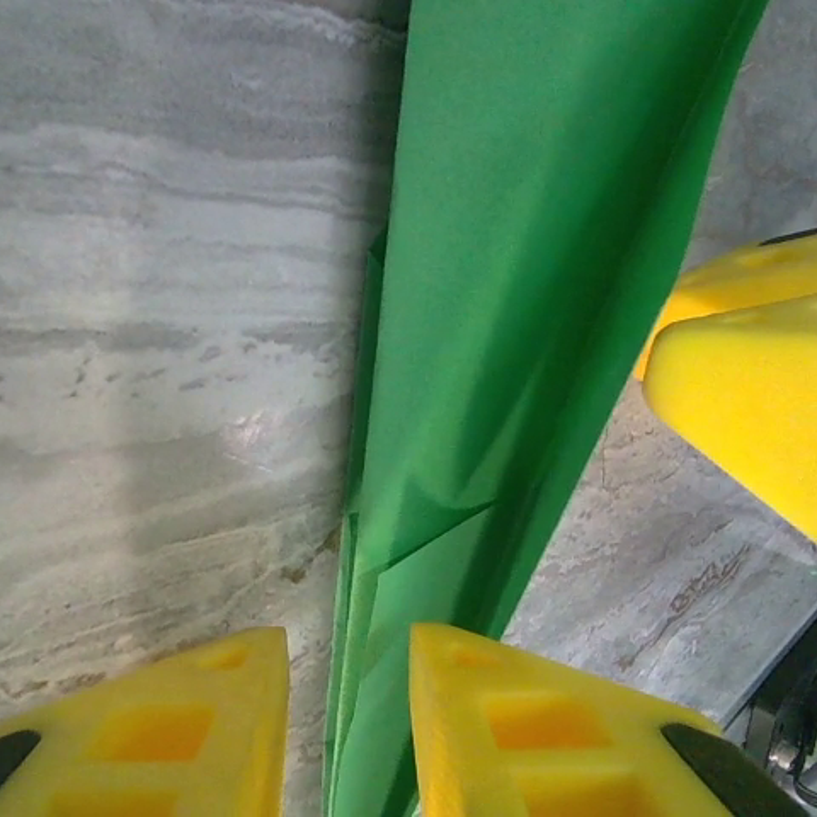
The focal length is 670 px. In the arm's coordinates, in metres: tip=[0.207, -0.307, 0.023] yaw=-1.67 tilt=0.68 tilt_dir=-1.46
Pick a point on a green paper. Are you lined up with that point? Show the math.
Green paper: pixel (559, 123)
Where the gripper would land if lowered vertically: (299, 623)
Gap right in the image ≈ 0.045 m
Gap up in the image ≈ 0.072 m
Image right, in the arm's axes = (cos(yaw), sin(yaw)) = (cos(-1.67), sin(-1.67)) = (-0.099, -0.995)
Image up, in the arm's axes = (-sin(yaw), cos(yaw)) = (0.995, -0.099)
Move = gap right · image right + gap up · image up = 0.045 · (-0.099, -0.995) + 0.072 · (0.995, -0.099) = (0.067, -0.052) m
Goal = tip + move = (0.207, -0.307) + (0.067, -0.052) = (0.274, -0.359) m
Distance to move = √(0.067² + (-0.052)²) = 0.085 m
Lined up (within 0.02 m)? 0.085 ≥ 0.02, so no
